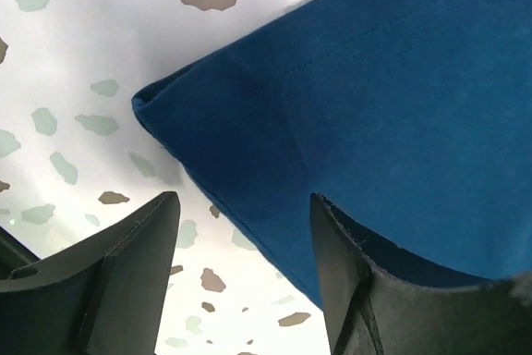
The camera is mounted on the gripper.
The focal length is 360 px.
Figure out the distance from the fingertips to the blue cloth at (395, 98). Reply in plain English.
It's 0.074 metres.
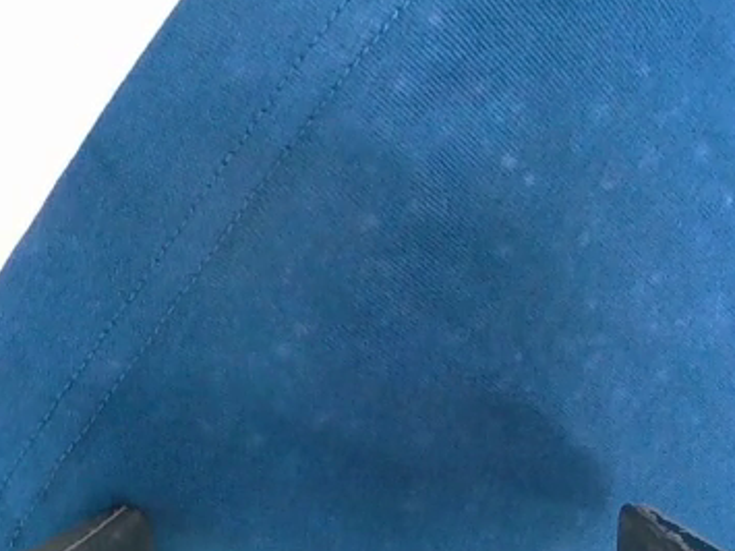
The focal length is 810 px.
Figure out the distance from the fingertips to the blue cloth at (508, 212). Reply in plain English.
It's 0.060 metres.
